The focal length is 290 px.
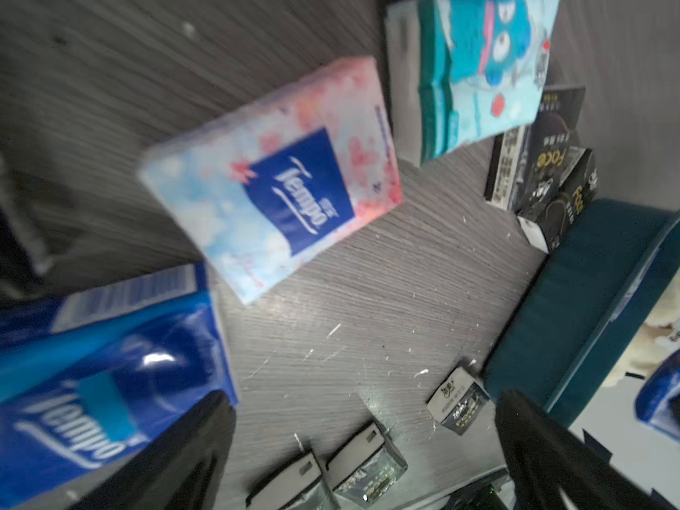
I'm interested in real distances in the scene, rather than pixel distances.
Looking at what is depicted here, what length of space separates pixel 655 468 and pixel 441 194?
797mm

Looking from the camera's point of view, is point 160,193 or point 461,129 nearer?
point 160,193

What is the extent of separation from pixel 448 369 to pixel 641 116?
0.287m

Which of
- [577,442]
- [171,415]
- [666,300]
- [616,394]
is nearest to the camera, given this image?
[577,442]

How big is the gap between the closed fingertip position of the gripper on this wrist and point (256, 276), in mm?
53

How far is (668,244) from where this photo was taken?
269 mm

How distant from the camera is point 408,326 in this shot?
19.9cm

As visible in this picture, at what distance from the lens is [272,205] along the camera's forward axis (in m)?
0.088

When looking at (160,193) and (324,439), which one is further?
(324,439)

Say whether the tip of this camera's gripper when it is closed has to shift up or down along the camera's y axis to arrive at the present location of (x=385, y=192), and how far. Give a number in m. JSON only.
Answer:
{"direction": "up", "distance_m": 0.070}

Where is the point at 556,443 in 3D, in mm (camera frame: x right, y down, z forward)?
(48, 39, 62)

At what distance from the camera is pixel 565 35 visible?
0.156 metres

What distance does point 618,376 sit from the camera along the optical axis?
466 mm

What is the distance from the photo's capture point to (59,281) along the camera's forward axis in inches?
3.85

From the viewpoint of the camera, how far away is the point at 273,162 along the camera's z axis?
83 mm

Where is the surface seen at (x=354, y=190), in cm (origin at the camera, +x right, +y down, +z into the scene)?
(0.6, -2.1, 9.9)

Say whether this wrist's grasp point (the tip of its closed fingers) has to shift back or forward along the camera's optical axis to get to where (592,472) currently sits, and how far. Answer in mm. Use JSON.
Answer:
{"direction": "back", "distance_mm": 44}

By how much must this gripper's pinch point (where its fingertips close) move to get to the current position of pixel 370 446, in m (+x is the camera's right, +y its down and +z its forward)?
(0.017, 0.085, 0.117)

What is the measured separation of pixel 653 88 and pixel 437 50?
297 mm

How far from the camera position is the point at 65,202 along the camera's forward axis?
9.0cm

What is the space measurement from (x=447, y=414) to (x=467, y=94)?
0.239m

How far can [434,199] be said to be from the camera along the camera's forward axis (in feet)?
0.527

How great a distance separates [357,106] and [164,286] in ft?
0.271

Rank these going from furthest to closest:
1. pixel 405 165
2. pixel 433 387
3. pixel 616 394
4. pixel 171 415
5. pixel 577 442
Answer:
pixel 616 394, pixel 433 387, pixel 405 165, pixel 171 415, pixel 577 442

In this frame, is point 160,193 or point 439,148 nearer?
point 160,193

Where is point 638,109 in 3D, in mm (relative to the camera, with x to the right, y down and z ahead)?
(270, -124, 236)

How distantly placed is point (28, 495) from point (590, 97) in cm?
34.2
